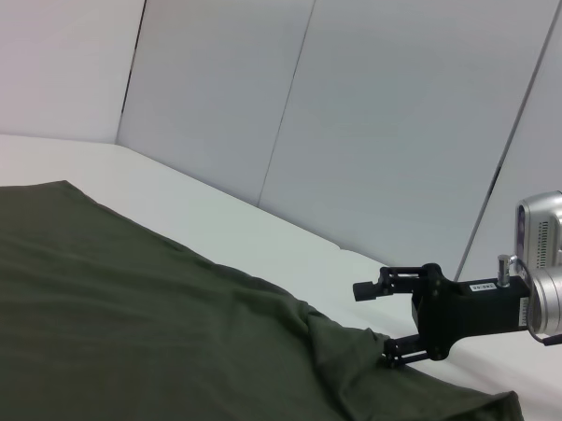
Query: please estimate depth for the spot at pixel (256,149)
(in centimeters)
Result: Roughly 101.3cm.
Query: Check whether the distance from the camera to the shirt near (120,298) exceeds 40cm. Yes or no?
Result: yes
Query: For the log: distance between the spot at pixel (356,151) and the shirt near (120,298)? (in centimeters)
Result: Looks like 51.0cm.
